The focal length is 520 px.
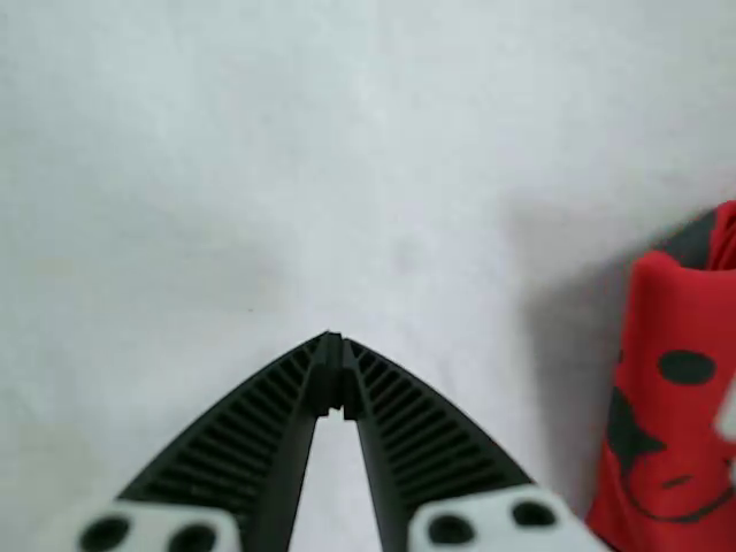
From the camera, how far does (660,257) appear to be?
0.132 meters

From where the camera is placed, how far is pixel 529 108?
0.447 feet

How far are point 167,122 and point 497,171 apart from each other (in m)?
0.089

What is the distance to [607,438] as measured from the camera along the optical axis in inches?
6.05

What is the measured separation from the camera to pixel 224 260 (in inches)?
5.81

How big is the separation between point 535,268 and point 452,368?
38 mm

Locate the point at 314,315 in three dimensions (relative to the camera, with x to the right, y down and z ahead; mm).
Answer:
(-16, 12, 151)

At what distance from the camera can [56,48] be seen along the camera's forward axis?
0.444 ft

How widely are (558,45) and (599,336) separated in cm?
8.0

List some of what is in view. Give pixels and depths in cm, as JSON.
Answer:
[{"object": "white table", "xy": [230, 174], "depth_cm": 14.2}]

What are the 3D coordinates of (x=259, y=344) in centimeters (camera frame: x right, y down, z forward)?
(-3.2, 2.0, 15.3)

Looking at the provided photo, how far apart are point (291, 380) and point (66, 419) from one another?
0.095 m

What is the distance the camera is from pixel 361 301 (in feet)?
0.491

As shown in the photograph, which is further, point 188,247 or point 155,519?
point 188,247

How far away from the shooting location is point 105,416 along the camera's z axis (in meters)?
0.161

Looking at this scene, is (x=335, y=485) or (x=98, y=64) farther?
(x=335, y=485)

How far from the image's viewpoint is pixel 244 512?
79 mm

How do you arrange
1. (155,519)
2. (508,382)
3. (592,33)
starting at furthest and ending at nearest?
1. (508,382)
2. (592,33)
3. (155,519)
